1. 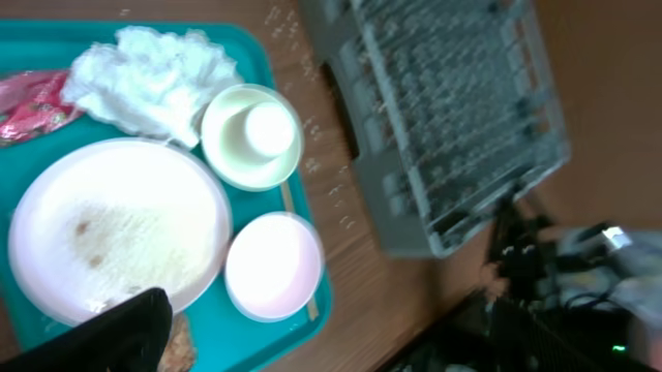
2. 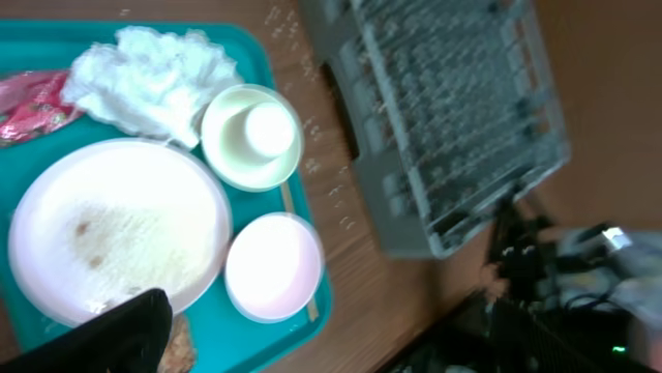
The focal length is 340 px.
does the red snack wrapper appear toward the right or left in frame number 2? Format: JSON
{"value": "left"}

